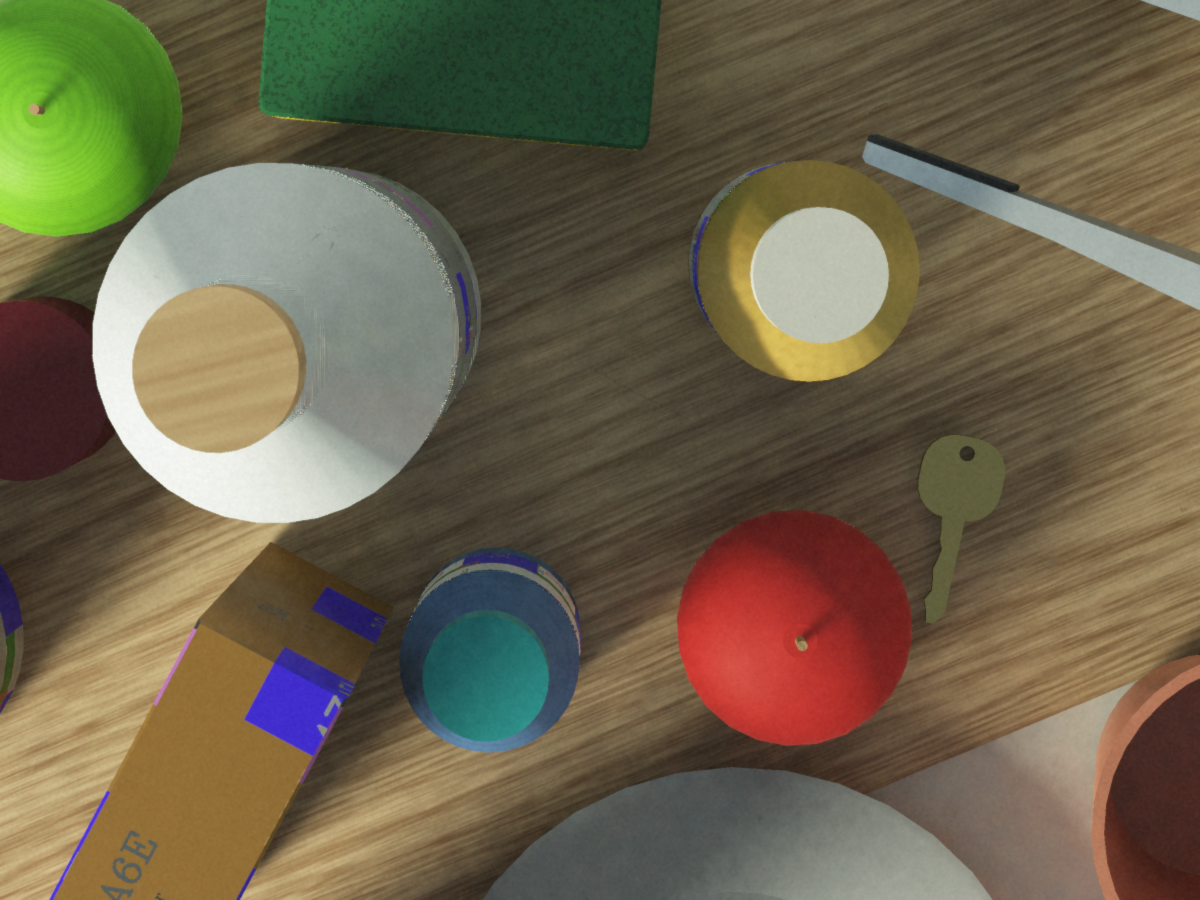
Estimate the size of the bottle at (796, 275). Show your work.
True span ≈ 5.1 cm
Edges: (727, 345), (882, 189)
Apparent span = sqrt((882 - 727)^2 + (345 - 189)^2) = 220 px
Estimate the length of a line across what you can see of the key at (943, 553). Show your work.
True span ≈ 5.0 cm
Edges: (928, 622), (970, 437)
Apparent span = sqrt((970 - 928)^2 + (622 - 437)^2) = 190 px
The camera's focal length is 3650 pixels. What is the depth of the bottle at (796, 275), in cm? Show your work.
Depth = focal length * true span / apparent span = 3650 * 5.1 / 220 = 84.6 cm
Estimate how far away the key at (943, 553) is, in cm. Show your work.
Depth = focal length * true span / apparent span = 3650 * 5.0 / 190 = 96.1 cm
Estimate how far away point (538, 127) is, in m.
0.915
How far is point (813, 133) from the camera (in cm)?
95.1
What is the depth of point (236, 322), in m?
0.654
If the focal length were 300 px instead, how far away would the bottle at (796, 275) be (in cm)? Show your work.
Depth = focal length * true span / apparent span = 300 * 5.1 / 220 = 7.0 cm
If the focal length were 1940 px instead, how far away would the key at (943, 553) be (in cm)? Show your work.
Depth = focal length * true span / apparent span = 1940 * 5.0 / 190 = 51.1 cm
